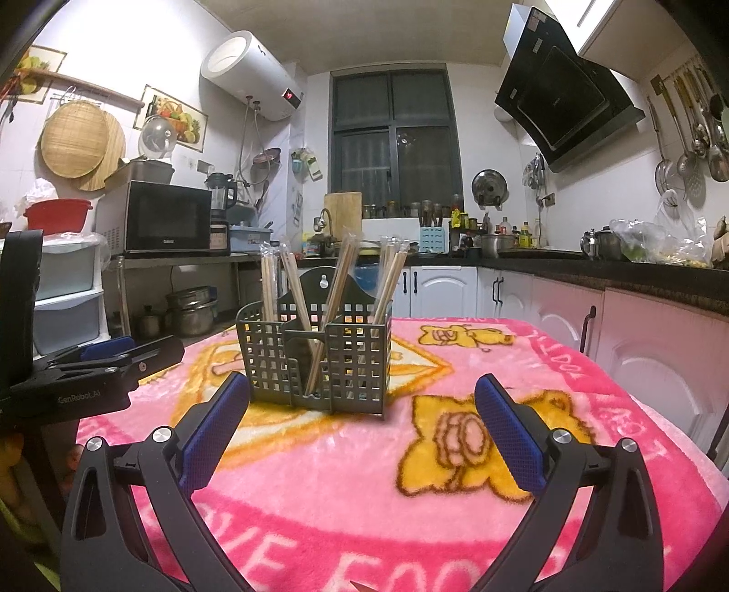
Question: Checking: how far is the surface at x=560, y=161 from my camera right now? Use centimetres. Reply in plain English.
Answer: The camera sees the surface at x=560, y=161 at a depth of 113.9 centimetres.

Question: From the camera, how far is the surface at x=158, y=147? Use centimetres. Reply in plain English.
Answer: The depth of the surface at x=158, y=147 is 97.8 centimetres.

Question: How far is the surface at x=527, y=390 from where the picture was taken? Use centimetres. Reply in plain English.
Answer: In this image, the depth of the surface at x=527, y=390 is roughly 30.3 centimetres.

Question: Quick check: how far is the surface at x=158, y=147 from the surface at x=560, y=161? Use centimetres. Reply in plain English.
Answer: distance from the surface at x=158, y=147 to the surface at x=560, y=161 is roughly 215.1 centimetres

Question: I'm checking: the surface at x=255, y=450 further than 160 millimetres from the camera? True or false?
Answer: True.

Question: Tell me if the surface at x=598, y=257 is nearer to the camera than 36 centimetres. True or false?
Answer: False.

